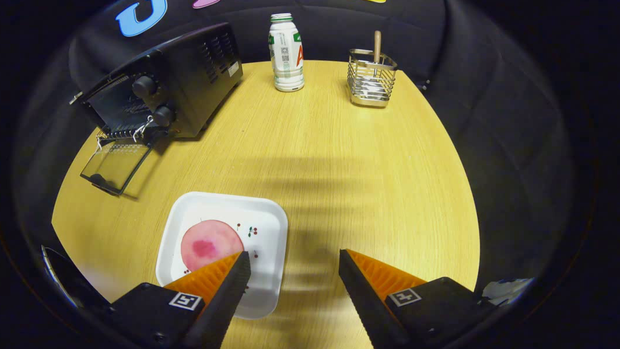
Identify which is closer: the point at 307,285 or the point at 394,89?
the point at 307,285

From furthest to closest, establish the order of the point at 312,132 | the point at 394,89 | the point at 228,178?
the point at 394,89
the point at 312,132
the point at 228,178

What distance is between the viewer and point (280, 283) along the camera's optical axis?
15.5 centimetres

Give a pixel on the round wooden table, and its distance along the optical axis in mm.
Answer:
(360, 181), 234 mm

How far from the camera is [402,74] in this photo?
0.46 metres

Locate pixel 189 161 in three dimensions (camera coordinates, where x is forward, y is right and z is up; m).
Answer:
(0.256, -0.186, 0.023)

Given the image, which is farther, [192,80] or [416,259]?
[192,80]

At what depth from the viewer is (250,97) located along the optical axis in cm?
36.0

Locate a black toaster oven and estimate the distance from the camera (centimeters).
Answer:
[174, 85], 18.3 centimeters

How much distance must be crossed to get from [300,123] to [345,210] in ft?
0.58

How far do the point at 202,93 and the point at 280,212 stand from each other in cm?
25.7

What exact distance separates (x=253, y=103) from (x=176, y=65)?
18.8 cm

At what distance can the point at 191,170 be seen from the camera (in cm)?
24.6

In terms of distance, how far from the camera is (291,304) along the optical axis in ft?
0.48

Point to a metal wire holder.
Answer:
[371,78]

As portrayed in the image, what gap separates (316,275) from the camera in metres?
0.17

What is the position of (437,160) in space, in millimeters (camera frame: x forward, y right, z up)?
(258, 205, 26)

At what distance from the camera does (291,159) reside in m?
0.26

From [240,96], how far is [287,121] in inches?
6.31

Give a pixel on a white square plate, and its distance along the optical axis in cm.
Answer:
(261, 234), 19.1 cm

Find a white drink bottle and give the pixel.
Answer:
(286, 53)

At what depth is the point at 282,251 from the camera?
0.18 meters
